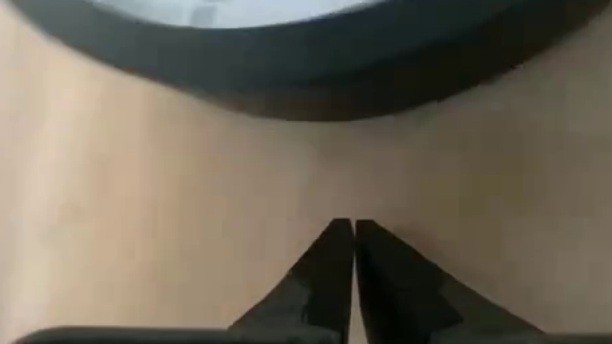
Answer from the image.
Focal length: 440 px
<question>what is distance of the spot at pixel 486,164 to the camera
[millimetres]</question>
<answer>Approximately 101 millimetres.</answer>
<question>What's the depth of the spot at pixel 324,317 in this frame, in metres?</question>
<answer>I'd say 0.060 metres.</answer>
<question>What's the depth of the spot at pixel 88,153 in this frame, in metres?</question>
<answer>It's 0.139 metres away.</answer>
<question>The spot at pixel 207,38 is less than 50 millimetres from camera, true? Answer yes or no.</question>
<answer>No.</answer>
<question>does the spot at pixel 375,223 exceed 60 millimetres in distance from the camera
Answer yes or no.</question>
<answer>Yes.</answer>
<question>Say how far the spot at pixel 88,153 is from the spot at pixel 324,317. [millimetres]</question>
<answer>About 109 millimetres, straight-line.</answer>
